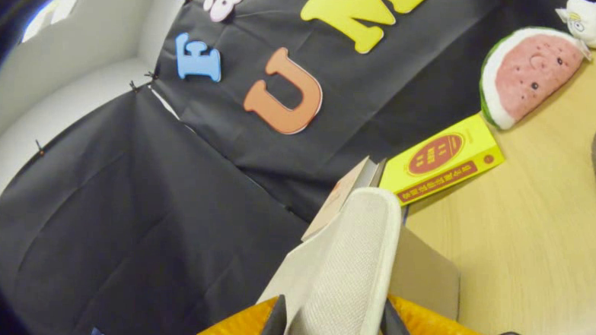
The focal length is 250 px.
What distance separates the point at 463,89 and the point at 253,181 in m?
0.984

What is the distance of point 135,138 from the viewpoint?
1.037m

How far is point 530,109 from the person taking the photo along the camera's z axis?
0.942 feet

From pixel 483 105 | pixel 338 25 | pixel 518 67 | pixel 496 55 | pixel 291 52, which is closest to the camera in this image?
pixel 518 67

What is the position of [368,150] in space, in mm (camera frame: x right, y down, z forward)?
(247, -71, 849)

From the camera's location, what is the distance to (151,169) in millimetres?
1003

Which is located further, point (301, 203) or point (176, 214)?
point (301, 203)

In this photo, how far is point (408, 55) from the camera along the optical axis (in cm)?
62.0

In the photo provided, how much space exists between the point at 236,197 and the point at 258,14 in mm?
905

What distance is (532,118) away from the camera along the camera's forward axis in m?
0.304

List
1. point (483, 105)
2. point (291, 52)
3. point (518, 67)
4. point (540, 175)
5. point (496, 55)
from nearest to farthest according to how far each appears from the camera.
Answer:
point (540, 175) < point (518, 67) < point (496, 55) < point (483, 105) < point (291, 52)

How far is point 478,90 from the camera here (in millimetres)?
555

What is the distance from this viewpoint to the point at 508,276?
6.33 inches

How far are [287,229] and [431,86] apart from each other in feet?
2.883

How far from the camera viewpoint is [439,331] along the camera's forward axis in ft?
0.230

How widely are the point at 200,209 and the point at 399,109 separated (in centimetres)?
90.9

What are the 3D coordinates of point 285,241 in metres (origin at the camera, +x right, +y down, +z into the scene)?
(-0.065, 0.371, 1.043)

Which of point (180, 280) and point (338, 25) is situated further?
point (180, 280)

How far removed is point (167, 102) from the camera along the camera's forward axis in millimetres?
1195

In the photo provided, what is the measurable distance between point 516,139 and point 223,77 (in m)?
1.075

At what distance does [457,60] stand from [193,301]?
1368 mm

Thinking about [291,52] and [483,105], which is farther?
[291,52]

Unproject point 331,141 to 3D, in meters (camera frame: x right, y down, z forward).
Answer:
(0.122, -0.111, 0.900)
